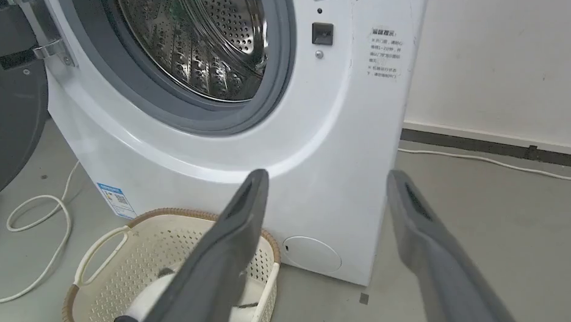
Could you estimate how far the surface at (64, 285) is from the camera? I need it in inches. Estimated at 27.4 in.
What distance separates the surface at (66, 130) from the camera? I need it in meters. 0.629 m, roughly.
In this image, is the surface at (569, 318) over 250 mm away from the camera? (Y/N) Y
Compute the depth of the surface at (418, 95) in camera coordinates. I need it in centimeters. The camera is 85.7 cm from the surface at (418, 95).
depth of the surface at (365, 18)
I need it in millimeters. Estimated at 311 mm.
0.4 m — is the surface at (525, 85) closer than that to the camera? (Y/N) N
